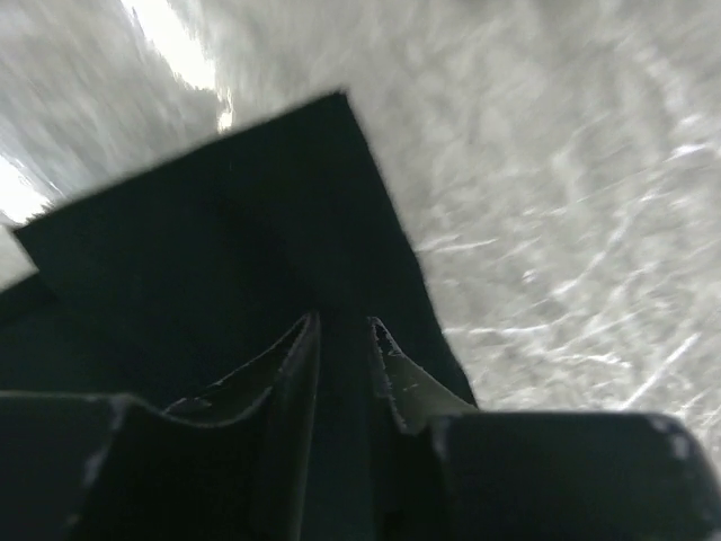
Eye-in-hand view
Find the real distance, not the image one, between pixel (435, 397) and pixel (273, 475). (Unit: millimetres) -> 33
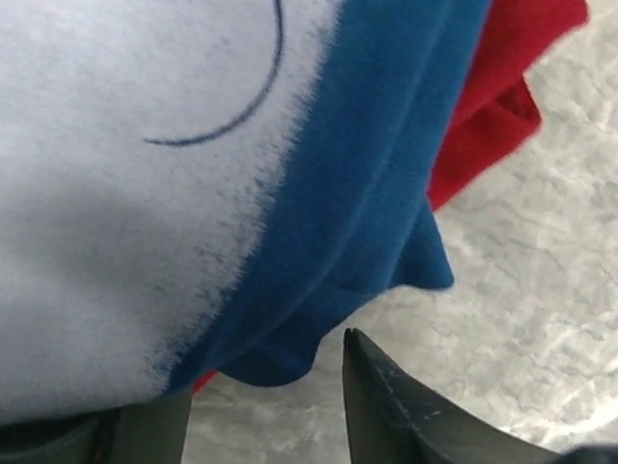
Find the real distance, not the image one, between pixel (18, 103) and pixel (525, 304). (Unit: millimetres) -> 174
